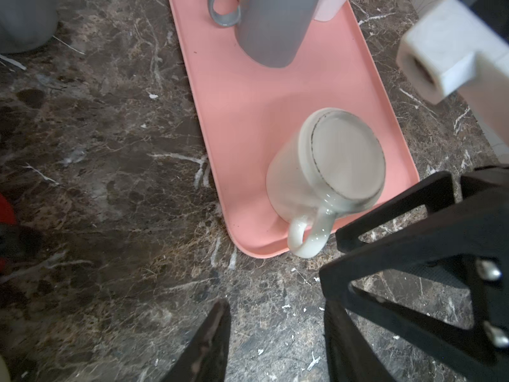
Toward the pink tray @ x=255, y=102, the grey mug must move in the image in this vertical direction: down.
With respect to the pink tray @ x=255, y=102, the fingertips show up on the right side of the frame.
